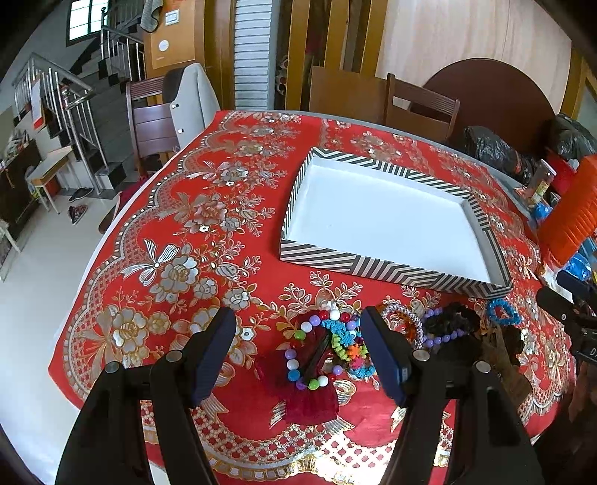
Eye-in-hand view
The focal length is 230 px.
[INFO] farther of the spot at pixel (244, 202) and the spot at pixel (210, 144): the spot at pixel (210, 144)
[INFO] 3D dist the spot at pixel (244, 202) to the spot at pixel (167, 223): 11.8 centimeters
[INFO] the spot at pixel (255, 138) camera depth: 47.2 centimeters
[INFO] the spot at pixel (357, 252) camera distance: 27.5 centimeters
[INFO] closest between the spot at pixel (283, 94) and the spot at pixel (167, 223): the spot at pixel (167, 223)
[INFO] point-to-point distance the spot at pixel (255, 138)–the spot at pixel (283, 94): 88.8 centimeters
